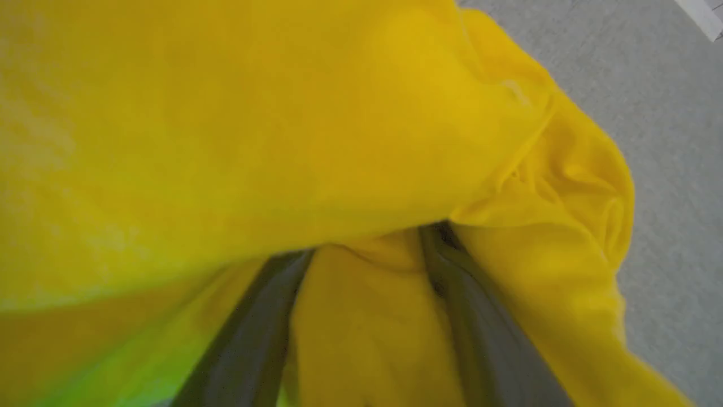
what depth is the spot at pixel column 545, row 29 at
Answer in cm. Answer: 11.6 cm
